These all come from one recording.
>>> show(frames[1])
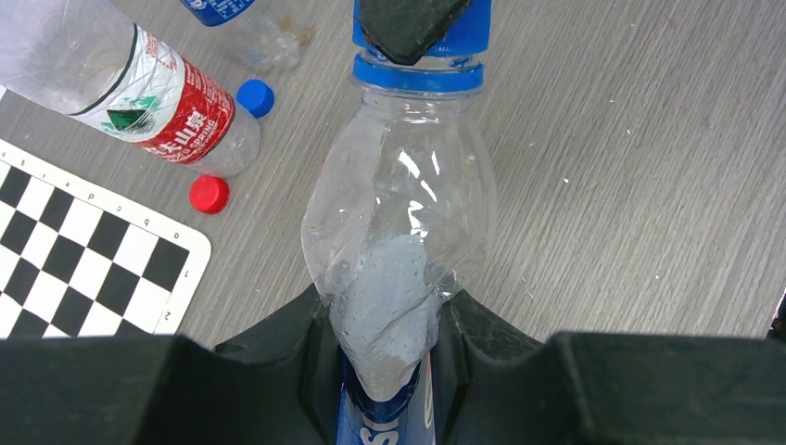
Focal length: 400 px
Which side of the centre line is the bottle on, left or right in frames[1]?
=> Left.
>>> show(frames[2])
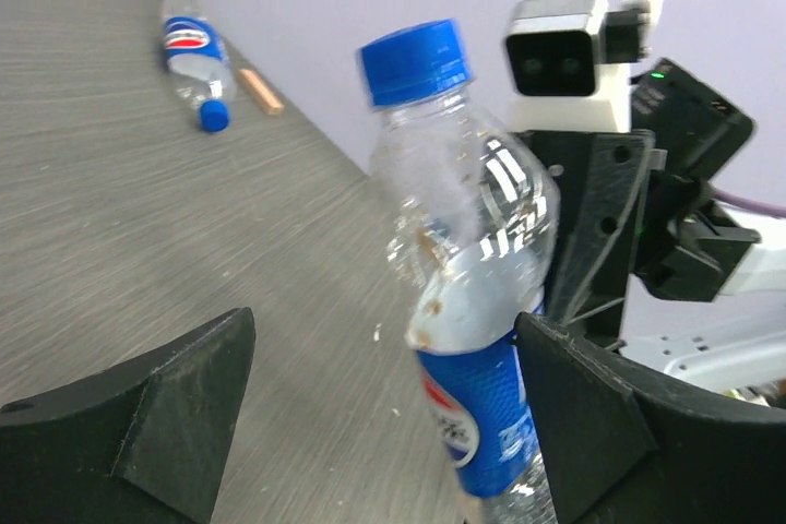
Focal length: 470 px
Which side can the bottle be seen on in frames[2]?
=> Left.
